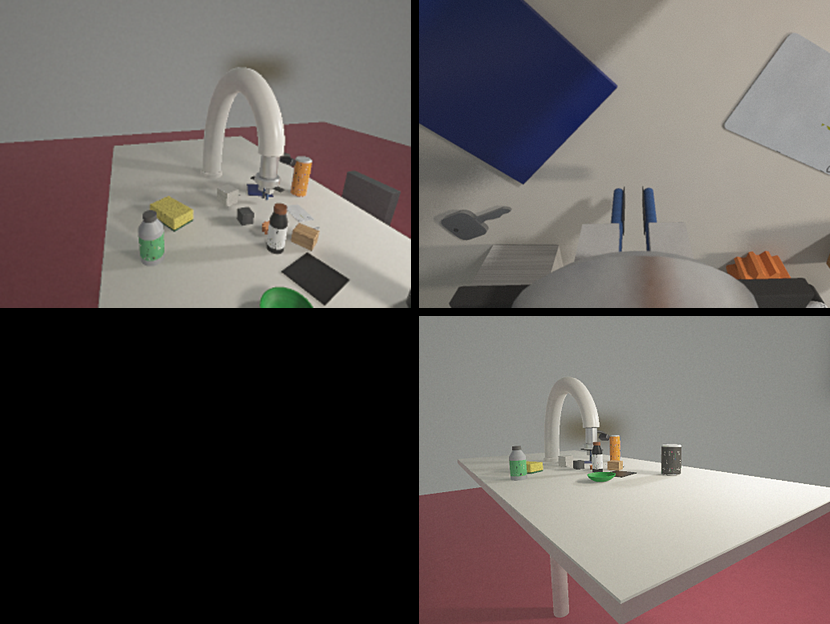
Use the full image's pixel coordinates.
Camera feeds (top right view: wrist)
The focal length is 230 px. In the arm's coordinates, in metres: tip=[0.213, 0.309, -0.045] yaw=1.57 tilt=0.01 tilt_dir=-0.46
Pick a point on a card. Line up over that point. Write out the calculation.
Card: pixel (807, 107)
Spot straight below the gripper: (633, 174)
Gap right in the image ≈ 0.093 m
Gap up in the image ≈ 0.045 m
Image right, in the arm's axes = (cos(yaw), sin(yaw)) = (cos(1.57), sin(1.57)) = (0.001, 1.000)
Image up, in the arm's axes = (-sin(yaw), cos(yaw)) = (-1.000, 0.001)
Move = gap right * image right + gap up * image up = 0.093 * (0.001, 1.000) + 0.045 * (-1.000, 0.001) = (-0.045, 0.093) m
Goal = tip + move = (0.213, 0.309) + (-0.045, 0.093) = (0.168, 0.402) m
Distance to move = sqrt((-0.045)^2 + 0.093^2) = 0.103 m
Lined up before moving (within 0.02 m)? 0.103 >= 0.02, so no
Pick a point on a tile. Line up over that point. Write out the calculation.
Tile: pixel (493, 69)
Spot straight below the gripper: (633, 174)
Gap right in the image ≈ -0.063 m
Gap up in the image ≈ 0.067 m
Image right, in the arm's axes = (cos(yaw), sin(yaw)) = (cos(1.57), sin(1.57)) = (0.001, 1.000)
Image up, in the arm's axes = (-sin(yaw), cos(yaw)) = (-1.000, 0.001)
Move = gap right * image right + gap up * image up = -0.063 * (0.001, 1.000) + 0.067 * (-1.000, 0.001) = (-0.067, -0.063) m
Goal = tip + move = (0.213, 0.309) + (-0.067, -0.063) = (0.146, 0.246) m
Distance to move = sqrt((-0.067)^2 + (-0.063)^2) = 0.092 m
Lined up before moving (within 0.02 m)? 0.092 >= 0.02, so no
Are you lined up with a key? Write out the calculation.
Key: pixel (471, 223)
Spot straight below the gripper: (633, 174)
Gap right in the image ≈ -0.111 m
Gap up in the image ≈ -0.037 m
Image right, in the arm's axes = (cos(yaw), sin(yaw)) = (cos(1.57), sin(1.57)) = (0.001, 1.000)
Image up, in the arm's axes = (-sin(yaw), cos(yaw)) = (-1.000, 0.001)
Move = gap right * image right + gap up * image up = -0.111 * (0.001, 1.000) + (-0.037) * (-1.000, 0.001) = (0.037, -0.111) m
Goal = tip + move = (0.213, 0.309) + (0.037, -0.111) = (0.250, 0.198) m
Distance to move = sqrt(0.037^2 + (-0.111)^2) = 0.117 m
Lined up (within 0.02 m)? 0.117 >= 0.02, so no
